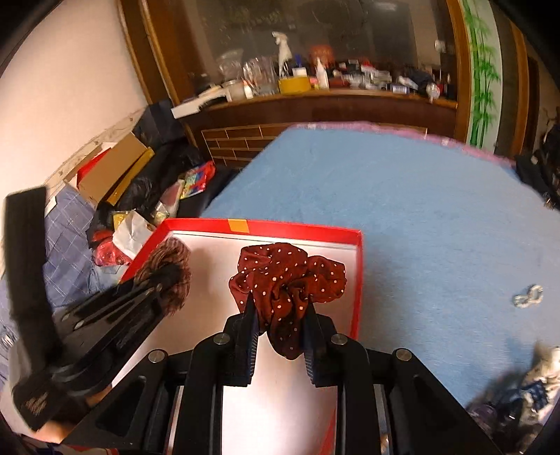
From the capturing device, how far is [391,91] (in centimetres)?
45.6

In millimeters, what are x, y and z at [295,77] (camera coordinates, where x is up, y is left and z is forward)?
(535, -63, 551)

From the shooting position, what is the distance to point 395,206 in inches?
10.11

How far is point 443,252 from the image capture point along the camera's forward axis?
193mm

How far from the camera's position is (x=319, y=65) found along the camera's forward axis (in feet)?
1.677

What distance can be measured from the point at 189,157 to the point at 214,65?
0.531m

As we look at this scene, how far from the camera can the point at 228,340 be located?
0.074 m

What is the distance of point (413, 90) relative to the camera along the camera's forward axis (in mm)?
425

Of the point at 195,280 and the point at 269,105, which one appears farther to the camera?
the point at 269,105

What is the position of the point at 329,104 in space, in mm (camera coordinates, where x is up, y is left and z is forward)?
(441, -170, 572)

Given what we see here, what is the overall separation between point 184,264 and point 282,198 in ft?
0.590

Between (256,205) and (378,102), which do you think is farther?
(378,102)

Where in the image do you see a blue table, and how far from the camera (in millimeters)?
(402, 195), 268 millimeters

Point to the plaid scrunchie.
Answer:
(173, 261)

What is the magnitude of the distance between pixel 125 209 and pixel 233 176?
1.659 feet

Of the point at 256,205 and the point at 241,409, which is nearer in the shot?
the point at 241,409

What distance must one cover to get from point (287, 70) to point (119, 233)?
0.869 metres

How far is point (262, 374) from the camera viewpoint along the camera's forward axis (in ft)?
0.499

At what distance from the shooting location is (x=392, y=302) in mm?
175

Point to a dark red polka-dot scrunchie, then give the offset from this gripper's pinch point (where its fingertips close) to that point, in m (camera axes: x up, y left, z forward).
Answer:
(287,276), offset (0.016, -0.006, -0.004)
